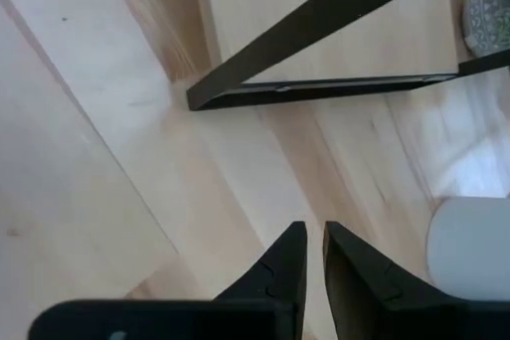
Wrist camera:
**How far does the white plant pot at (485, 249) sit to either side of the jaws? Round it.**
right 0.15m

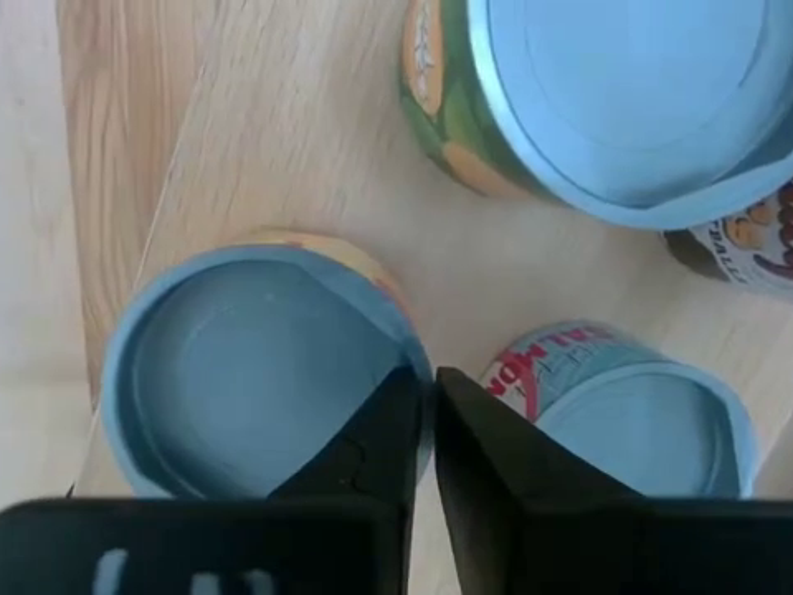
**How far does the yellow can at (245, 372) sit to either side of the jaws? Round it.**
left 0.04m

